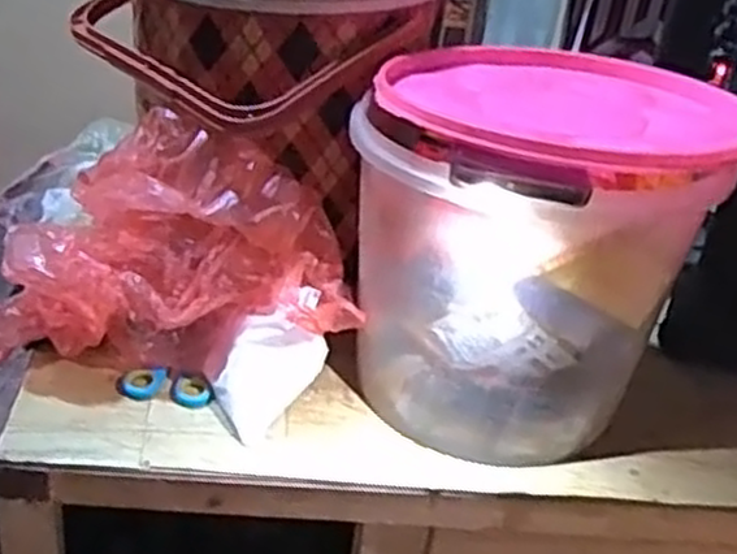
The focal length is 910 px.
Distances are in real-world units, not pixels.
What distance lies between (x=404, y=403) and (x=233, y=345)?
0.14 meters

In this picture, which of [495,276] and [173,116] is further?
[173,116]

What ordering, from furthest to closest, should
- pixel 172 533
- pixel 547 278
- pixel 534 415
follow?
pixel 172 533, pixel 534 415, pixel 547 278

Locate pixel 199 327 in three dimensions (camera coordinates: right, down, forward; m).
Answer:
(-0.142, 0.042, 0.746)

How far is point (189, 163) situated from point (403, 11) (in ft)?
0.67

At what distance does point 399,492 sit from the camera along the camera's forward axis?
2.274 ft

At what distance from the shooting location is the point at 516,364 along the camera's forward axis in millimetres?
658

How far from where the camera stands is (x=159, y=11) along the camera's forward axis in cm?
72.9

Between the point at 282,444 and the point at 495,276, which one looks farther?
the point at 282,444

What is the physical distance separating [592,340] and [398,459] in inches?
6.66

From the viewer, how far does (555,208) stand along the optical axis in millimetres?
583

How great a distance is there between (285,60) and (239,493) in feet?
1.10

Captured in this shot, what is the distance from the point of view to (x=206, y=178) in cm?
69.7

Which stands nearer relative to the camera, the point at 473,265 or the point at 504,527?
the point at 473,265

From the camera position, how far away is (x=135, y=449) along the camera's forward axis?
67.5cm

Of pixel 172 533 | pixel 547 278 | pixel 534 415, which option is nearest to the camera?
pixel 547 278

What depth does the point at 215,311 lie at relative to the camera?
74.3 centimetres

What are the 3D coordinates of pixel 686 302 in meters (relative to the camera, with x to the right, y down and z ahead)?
(0.265, 0.023, 0.839)

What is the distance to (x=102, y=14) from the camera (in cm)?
81.6

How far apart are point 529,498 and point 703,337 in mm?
235

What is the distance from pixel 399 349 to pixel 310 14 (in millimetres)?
263

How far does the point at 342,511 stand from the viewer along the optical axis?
0.69 metres

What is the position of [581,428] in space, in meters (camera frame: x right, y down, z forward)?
(0.153, 0.113, 0.711)
